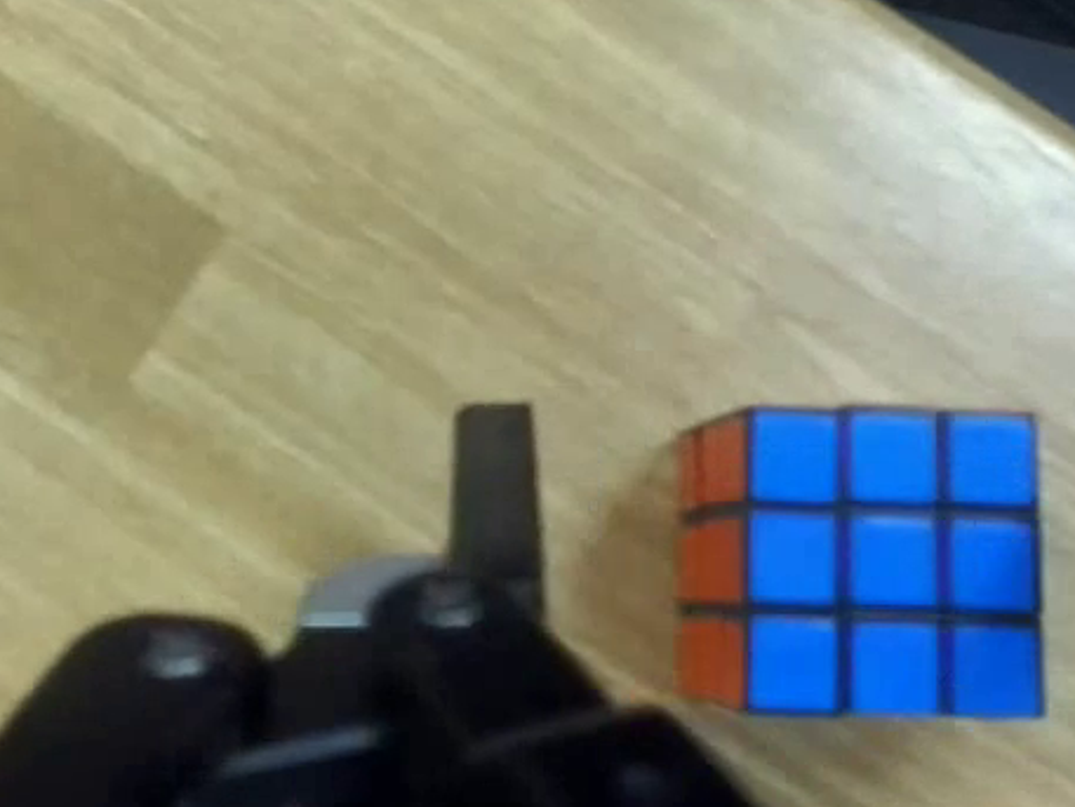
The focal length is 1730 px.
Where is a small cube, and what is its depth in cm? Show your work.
Location: (862, 549)
Opposite edges: (860, 408), (860, 714)
Apparent size = 714 - 408 = 306 px
Real size ≈ 2.7 cm
Distance = focal length · real size / apparent size = 1730 · 2.7 / 306 = 15.3 cm
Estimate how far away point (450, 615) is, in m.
0.12
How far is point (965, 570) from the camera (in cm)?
15.6
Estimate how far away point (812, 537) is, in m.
0.15
